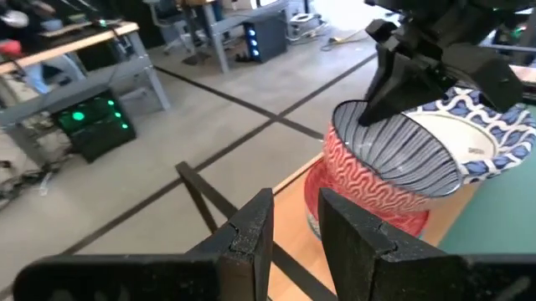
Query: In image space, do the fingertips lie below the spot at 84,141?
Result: yes
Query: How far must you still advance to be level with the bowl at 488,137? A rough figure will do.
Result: roughly 25 cm
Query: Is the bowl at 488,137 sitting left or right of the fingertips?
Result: right
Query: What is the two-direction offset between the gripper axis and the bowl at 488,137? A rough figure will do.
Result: 29 cm to the right / 5 cm down
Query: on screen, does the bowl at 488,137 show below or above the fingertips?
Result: above
